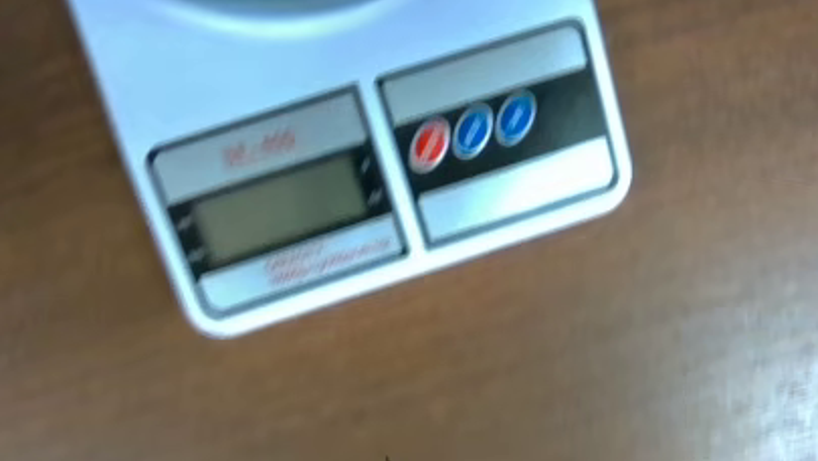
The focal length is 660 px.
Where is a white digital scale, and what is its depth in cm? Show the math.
Position in the image: (372, 138)
Opposite edges: (124, 156), (593, 4)
Apparent size = √((593 - 124)² + (156 - 4)²) = 493 px
True size ≈ 15.3 cm
Depth = focal length × true size / apparent size = 660 × 15.3 / 493 = 20.5 cm
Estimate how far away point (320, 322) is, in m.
0.227
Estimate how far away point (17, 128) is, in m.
0.215
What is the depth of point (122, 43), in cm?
19.4
